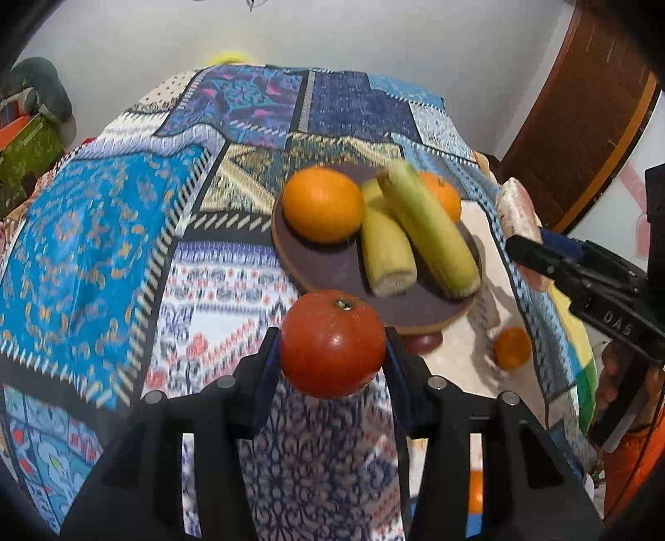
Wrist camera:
- If a depth map placed the red tomato seen at (333, 343) at the distance where the small orange seen at (512, 348) really is, would the mapped distance for the red tomato seen at (333, 343) be too high or too low?
[1] too low
[2] too high
- [2]
- Which way should a wrist camera swing, left or right, to re-center its view from the small orange seen at (512, 348) to the red tomato seen at (333, 343)?
[1] left
[2] right
- [1]
- Held up as a printed transparency and seen from its printed side, which side of the small orange seen at (512, 348) would the red tomato seen at (333, 343) be on, right or left?
[1] right
[2] left
- [2]
- A robot ignoring depth compares the image sizes of the red tomato seen at (333, 343) and the small orange seen at (512, 348). Would it underestimate or overestimate the true size of the small orange seen at (512, 348) relative to the red tomato seen at (333, 343)?
[1] overestimate
[2] underestimate
- [2]
